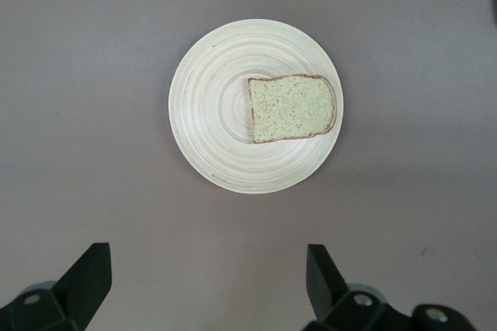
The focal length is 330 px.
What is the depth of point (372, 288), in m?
0.66
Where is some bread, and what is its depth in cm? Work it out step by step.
Pixel: (292, 106)
Edge pixels: (252, 111), (334, 103)
Size in the image = sqrt((334 - 252)**2 + (111 - 103)**2) = 82 px
True size ~ 14.1 cm
Distance = focal length * true size / size in the image = 330 * 14.1 / 82 = 56.7 cm
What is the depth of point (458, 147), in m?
0.60
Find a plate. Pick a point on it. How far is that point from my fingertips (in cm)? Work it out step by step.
Where the fingertips would meet: at (208, 263), depth ~ 16.4 cm
Plate: at (208, 101), depth ~ 61.0 cm
Forward = object depth - fingertip depth = 61.0 - 16.4 = 44.6 cm
Right of the fingertips ~ -2.8 cm
Down from the fingertips ~ -12.8 cm
Total distance = sqrt(forward**2 + right**2 + down**2) = sqrt(44.6**2 + (-2.8)**2 + (-12.8)**2) = 46.5 cm
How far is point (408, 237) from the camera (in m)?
0.64
